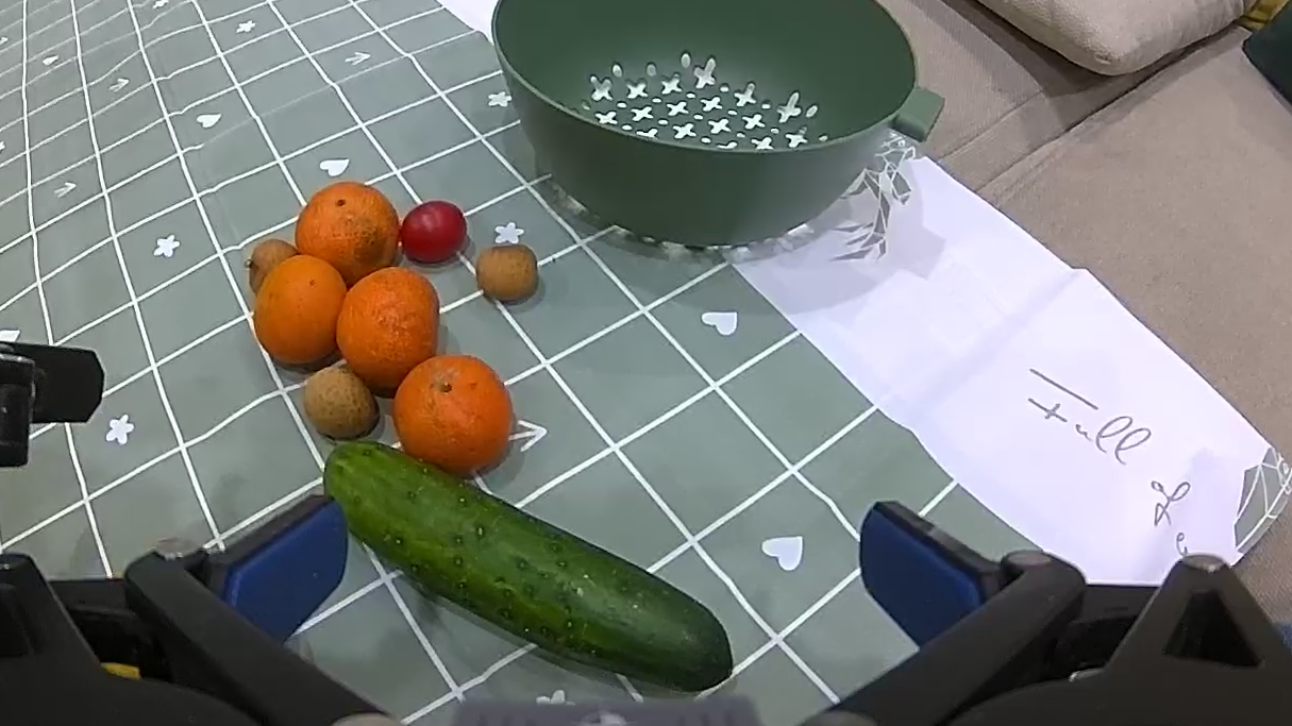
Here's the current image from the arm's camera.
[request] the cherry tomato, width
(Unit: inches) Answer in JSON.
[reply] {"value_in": 1.2}
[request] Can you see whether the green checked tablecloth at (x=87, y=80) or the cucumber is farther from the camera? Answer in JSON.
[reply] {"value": "green checked tablecloth"}
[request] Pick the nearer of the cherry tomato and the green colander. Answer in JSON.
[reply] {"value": "cherry tomato"}
